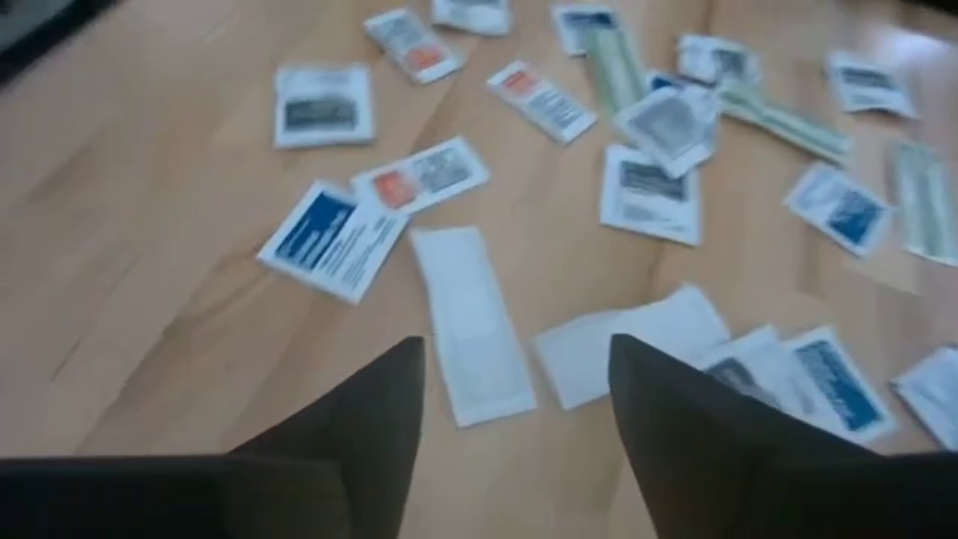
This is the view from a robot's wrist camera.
- Along the viewing direction, how far away is the long white packet seen at (x=481, y=354) in inches? A rough figure will do. Use a full sentence.
- Measured from the camera, the long white packet seen at (x=481, y=354) is 8 inches away.
- In the real world, how long is the long white packet seen at (x=481, y=354) in inches? A rough figure will do. Use a full sentence.
- The overall length of the long white packet seen at (x=481, y=354) works out to 3 inches.
- Determine whether the long white packet seen at (x=481, y=354) is narrower than 3 inches.
- yes
